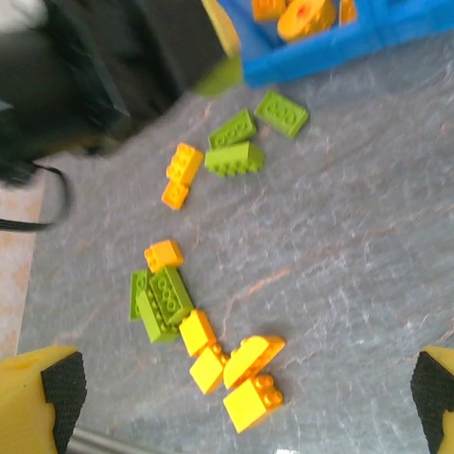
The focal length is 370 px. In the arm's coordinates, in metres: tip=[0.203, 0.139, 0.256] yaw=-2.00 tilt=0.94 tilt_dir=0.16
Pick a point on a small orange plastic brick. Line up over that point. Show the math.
Small orange plastic brick: at (256, 397)
Going straight down, the gripper lands at: (442, 342)
Error right in the image ≈ -0.151 m
Error up in the image ≈ -0.047 m
Image right, in the arm's axes = (cos(yaw), sin(yaw)) = (cos(-2.00), sin(-2.00)) = (-0.416, -0.909)
Image up, in the arm's axes = (-sin(yaw), cos(yaw)) = (0.909, -0.416)
Move = error right × image right + error up × image up = -0.151 × (-0.416, -0.909) + (-0.047) × (0.909, -0.416) = (0.020, 0.157) m
Goal = tip + move = (0.203, 0.139) + (0.020, 0.157) = (0.223, 0.296) m
Distance to move = √(0.020² + 0.157²) = 0.158 m
Lined up to begin with (within 0.02 m)? 0.158 ≥ 0.02, so no
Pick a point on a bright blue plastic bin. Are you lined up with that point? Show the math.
Bright blue plastic bin: at (387, 23)
Going straight down, the gripper lands at: (442, 342)
Error right in the image ≈ 0.003 m
Error up in the image ≈ 0.261 m
Image right, in the arm's axes = (cos(yaw), sin(yaw)) = (cos(-2.00), sin(-2.00)) = (-0.416, -0.909)
Image up, in the arm's axes = (-sin(yaw), cos(yaw)) = (0.909, -0.416)
Move = error right × image right + error up × image up = 0.003 × (-0.416, -0.909) + 0.261 × (0.909, -0.416) = (0.236, -0.111) m
Goal = tip + move = (0.203, 0.139) + (0.236, -0.111) = (0.439, 0.028) m
Distance to move = √(0.236² + (-0.111)²) = 0.261 m
Lined up (within 0.02 m)? 0.261 ≥ 0.02, so no
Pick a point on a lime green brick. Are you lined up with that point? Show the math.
Lime green brick: at (241, 158)
Going straight down, the gripper lands at: (442, 342)
Error right in the image ≈ -0.168 m
Error up in the image ≈ 0.192 m
Image right, in the arm's axes = (cos(yaw), sin(yaw)) = (cos(-2.00), sin(-2.00)) = (-0.416, -0.909)
Image up, in the arm's axes = (-sin(yaw), cos(yaw)) = (0.909, -0.416)
Move = error right × image right + error up × image up = -0.168 × (-0.416, -0.909) + 0.192 × (0.909, -0.416) = (0.244, 0.073) m
Goal = tip + move = (0.203, 0.139) + (0.244, 0.073) = (0.447, 0.212) m
Distance to move = √(0.244² + 0.073²) = 0.255 m
Lined up (within 0.02 m)? 0.255 ≥ 0.02, so no
